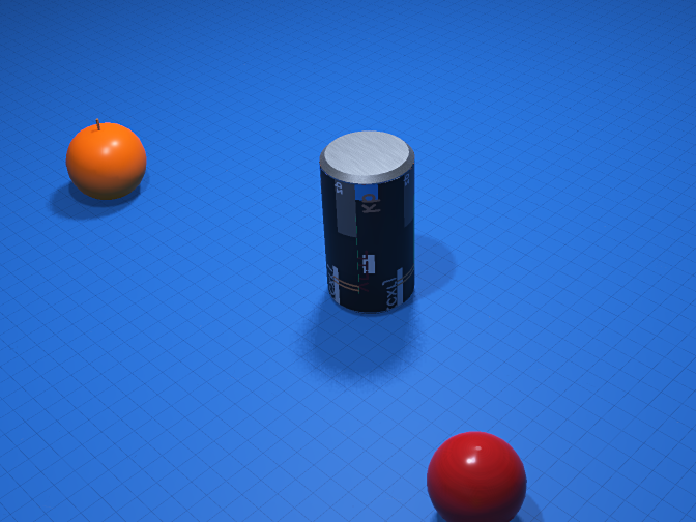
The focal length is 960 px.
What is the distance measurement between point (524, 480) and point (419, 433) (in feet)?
0.316

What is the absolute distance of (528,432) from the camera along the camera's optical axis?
62.0 centimetres

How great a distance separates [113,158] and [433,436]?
0.374 metres

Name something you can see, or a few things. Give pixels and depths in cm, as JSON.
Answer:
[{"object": "can", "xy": [369, 221], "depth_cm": 65.9}, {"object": "ball", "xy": [476, 479], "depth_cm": 52.8}]

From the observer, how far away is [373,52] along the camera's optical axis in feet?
3.474

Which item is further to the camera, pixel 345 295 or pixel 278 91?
pixel 278 91

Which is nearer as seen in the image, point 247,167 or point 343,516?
point 343,516

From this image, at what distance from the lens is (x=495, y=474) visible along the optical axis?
52.9 cm

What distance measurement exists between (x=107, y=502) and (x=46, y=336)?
0.172 meters

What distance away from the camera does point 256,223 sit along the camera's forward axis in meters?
0.814

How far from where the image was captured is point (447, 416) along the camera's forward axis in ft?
2.077

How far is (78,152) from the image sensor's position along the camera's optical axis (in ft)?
2.665

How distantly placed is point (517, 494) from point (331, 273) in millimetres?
235

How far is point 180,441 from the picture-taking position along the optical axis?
0.624m

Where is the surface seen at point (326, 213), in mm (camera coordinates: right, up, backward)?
(-15, 33, -677)

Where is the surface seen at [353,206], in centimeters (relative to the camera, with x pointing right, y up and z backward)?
(0.4, 3.7, -65.4)

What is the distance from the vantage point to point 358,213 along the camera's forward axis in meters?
0.656
